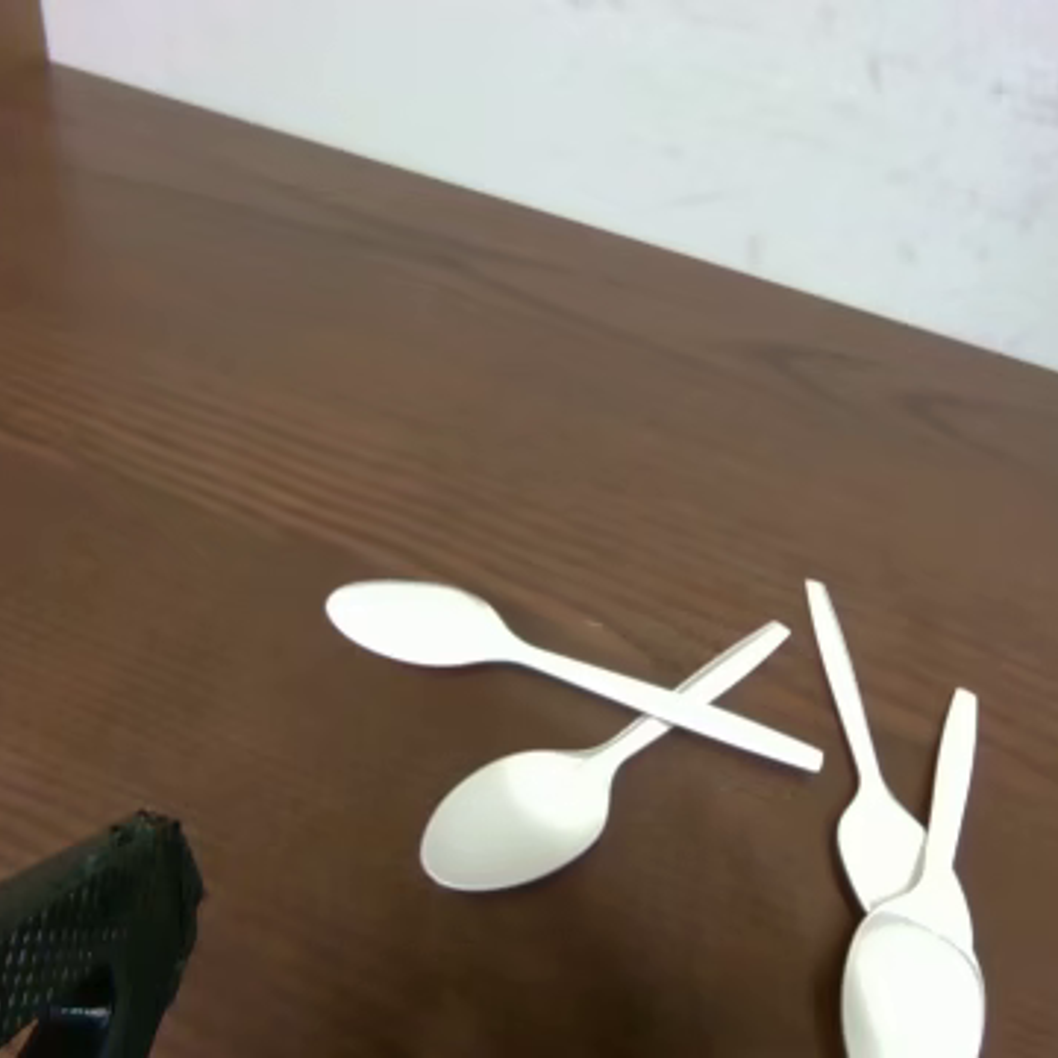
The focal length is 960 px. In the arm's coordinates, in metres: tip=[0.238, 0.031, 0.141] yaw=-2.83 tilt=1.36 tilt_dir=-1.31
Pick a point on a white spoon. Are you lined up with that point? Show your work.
White spoon: at (518, 821)
Spot straight below the gripper: below the picture
Offset right in the picture ≈ 0.001 m
Offset up in the picture ≈ 0.100 m
Picture right, in the arm's axes = (cos(yaw), sin(yaw)) = (cos(-2.83), sin(-2.83)) = (-0.952, -0.307)
Picture up, in the arm's axes = (-sin(yaw), cos(yaw)) = (0.307, -0.952)
Move = offset right × picture right + offset up × picture up = 0.001 × (-0.952, -0.307) + 0.100 × (0.307, -0.952) = (0.030, -0.096) m
Goal = tip + move = (0.238, 0.031) + (0.030, -0.096) = (0.268, -0.065) m
Length of the move = √(0.030² + (-0.096)²) = 0.101 m
Lined up (within 0.02 m)? 0.101 ≥ 0.02, so no
